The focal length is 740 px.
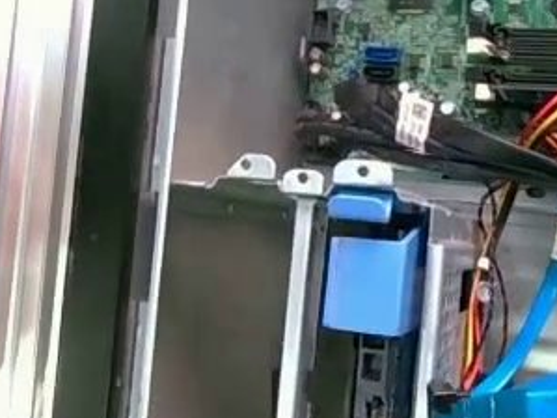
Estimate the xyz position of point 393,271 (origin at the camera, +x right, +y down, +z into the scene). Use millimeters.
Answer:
(32, 17, 202)

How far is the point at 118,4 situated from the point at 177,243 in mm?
87

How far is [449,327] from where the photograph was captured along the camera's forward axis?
0.236 metres

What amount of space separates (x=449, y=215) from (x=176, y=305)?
103 millimetres

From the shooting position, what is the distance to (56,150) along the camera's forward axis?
44.7 centimetres

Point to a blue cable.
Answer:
[535,394]

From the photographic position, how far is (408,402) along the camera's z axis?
8.34 inches

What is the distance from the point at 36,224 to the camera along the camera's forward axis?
1.475ft

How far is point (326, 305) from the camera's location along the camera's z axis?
0.682 feet

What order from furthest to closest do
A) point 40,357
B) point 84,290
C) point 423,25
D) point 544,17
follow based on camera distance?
point 40,357
point 423,25
point 544,17
point 84,290

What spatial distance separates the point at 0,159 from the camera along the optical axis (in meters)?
0.461

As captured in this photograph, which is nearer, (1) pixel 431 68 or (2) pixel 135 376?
(2) pixel 135 376

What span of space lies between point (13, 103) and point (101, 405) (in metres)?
0.289

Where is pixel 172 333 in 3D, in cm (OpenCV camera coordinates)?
(-3.7, 4.4, 27.0)

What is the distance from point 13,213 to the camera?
17.95 inches

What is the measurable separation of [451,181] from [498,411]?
7.22 inches

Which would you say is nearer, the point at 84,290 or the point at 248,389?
the point at 84,290

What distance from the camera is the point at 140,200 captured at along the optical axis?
21.9 cm
